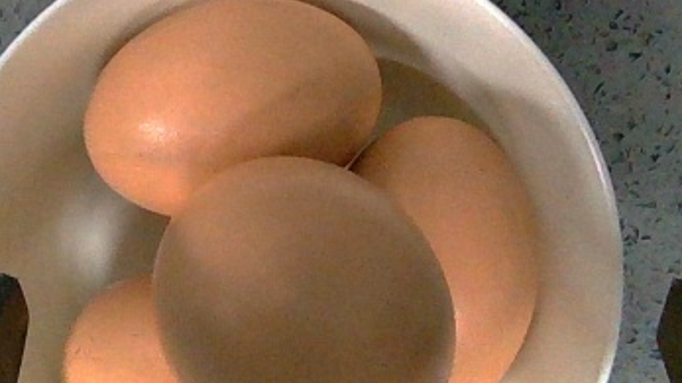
What is the separation between the fingertips and the bowl at (22, 205), in centimetres? Leave out the unit.
7.6

